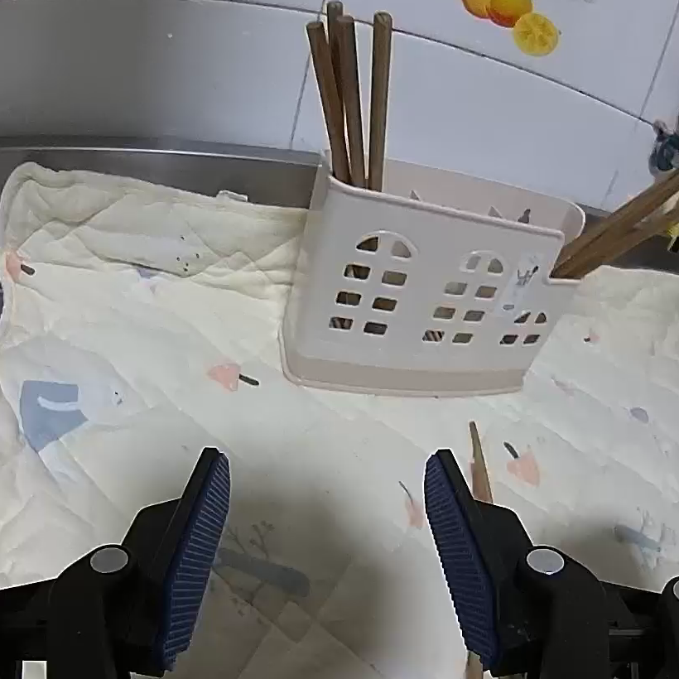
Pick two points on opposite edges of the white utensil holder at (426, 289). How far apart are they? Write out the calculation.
Physical span ≈ 15.4 cm
Opposite edges: (411, 394), (456, 173)
Span in pixels = sqrt((456 - 411)^2 + (394 - 173)^2) = 226 px
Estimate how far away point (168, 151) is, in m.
0.32
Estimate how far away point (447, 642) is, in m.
0.22
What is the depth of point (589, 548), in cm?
27.3
